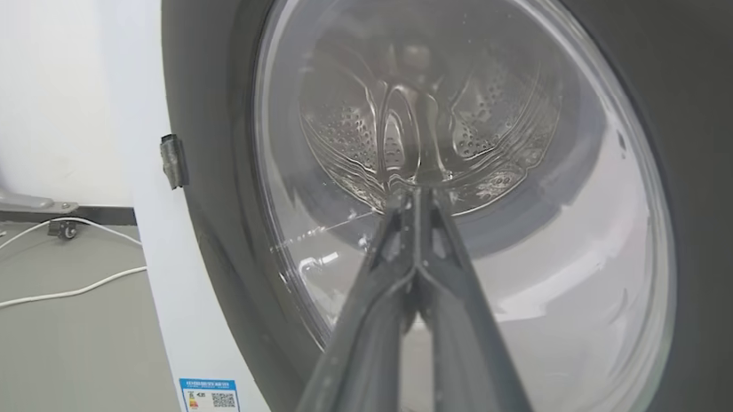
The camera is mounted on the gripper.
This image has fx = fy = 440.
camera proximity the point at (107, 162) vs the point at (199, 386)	the point at (199, 386)
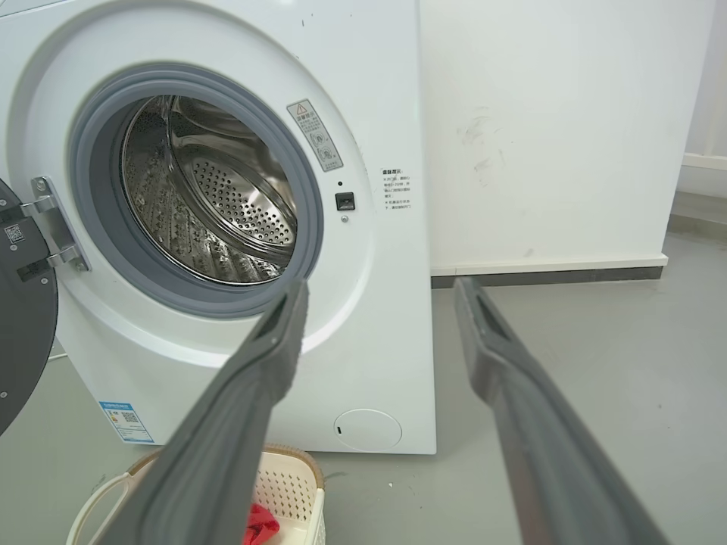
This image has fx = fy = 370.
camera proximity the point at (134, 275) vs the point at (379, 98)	the point at (379, 98)
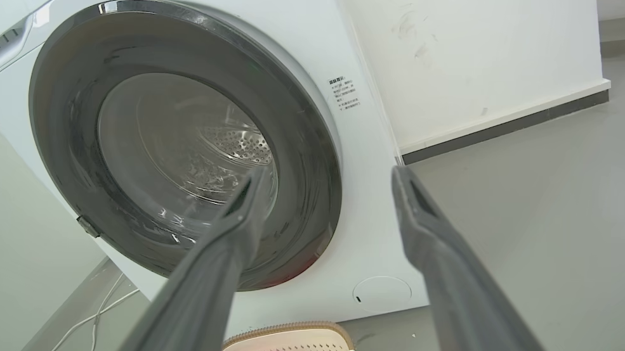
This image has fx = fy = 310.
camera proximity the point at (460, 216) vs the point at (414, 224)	the point at (414, 224)
